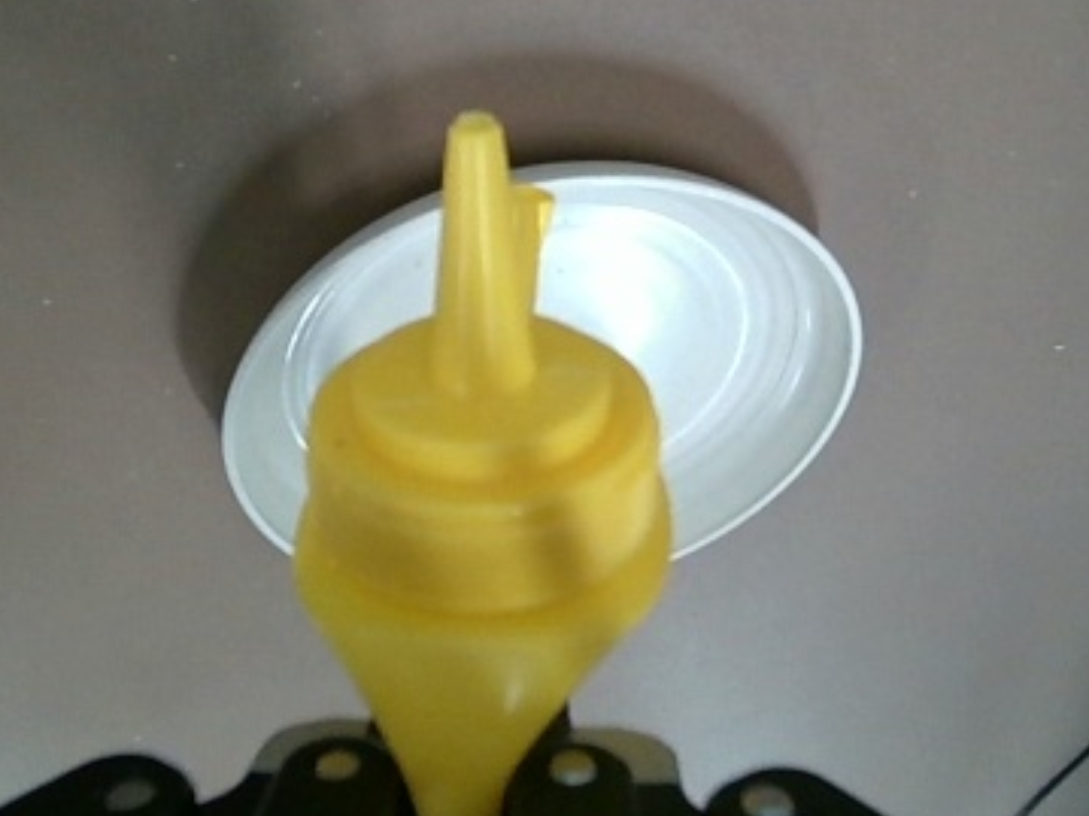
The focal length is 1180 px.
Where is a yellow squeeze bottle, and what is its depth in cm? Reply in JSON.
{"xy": [486, 520], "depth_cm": 11.4}
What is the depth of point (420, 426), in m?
0.118
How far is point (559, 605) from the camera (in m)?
0.119
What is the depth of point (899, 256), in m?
0.389
